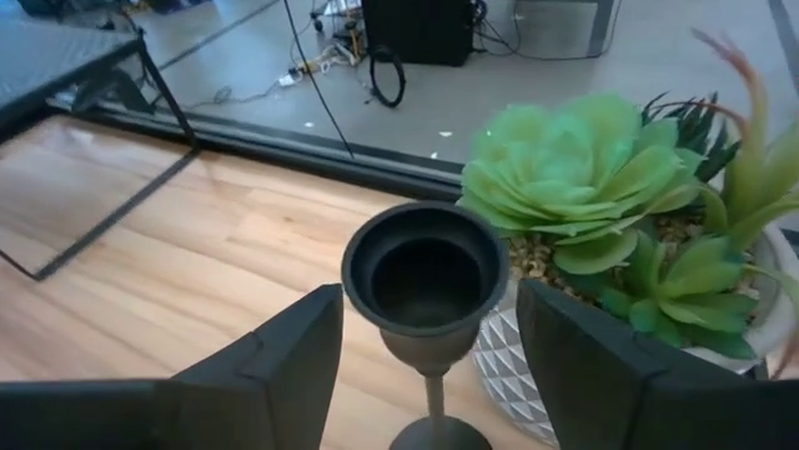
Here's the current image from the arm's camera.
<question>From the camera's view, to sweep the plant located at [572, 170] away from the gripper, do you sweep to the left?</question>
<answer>No</answer>
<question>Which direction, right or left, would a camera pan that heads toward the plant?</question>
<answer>Right</answer>
